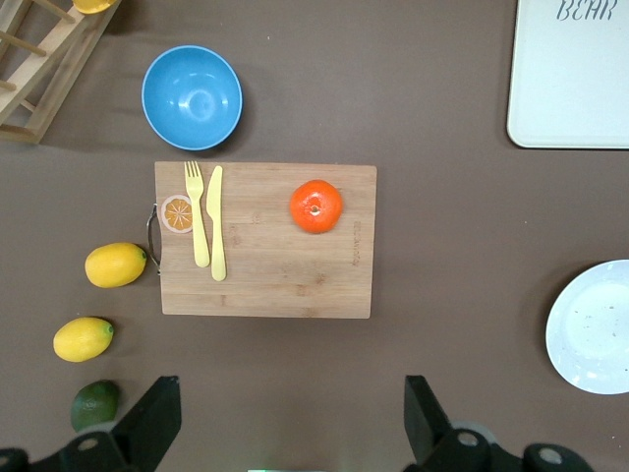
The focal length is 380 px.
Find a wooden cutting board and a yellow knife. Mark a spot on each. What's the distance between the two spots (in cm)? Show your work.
Wooden cutting board: pixel (287, 272), depth ~ 58.9 cm
Yellow knife: pixel (214, 187), depth ~ 56.3 cm
Gap in the image plane ~ 16.6 cm
Depth gap = 58.9 - 56.3 = 2.6 cm
Distance = sqrt(gap in the image plane**2 + depth gap**2) = sqrt(16.6**2 + 2.6**2) = 16.8 cm
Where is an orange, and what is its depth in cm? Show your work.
Position in the image: (317, 201)
Edges: (290, 206), (342, 206)
Span in the image = 342 - 290 = 52 px
True span ~ 7.2 cm
Depth = focal length * true span / span in the image = 380 * 7.2 / 52 = 52.6 cm
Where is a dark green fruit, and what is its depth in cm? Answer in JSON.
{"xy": [94, 405], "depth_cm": 58.1}
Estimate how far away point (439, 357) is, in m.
0.628
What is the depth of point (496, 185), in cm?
58.4
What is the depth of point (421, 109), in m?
0.564
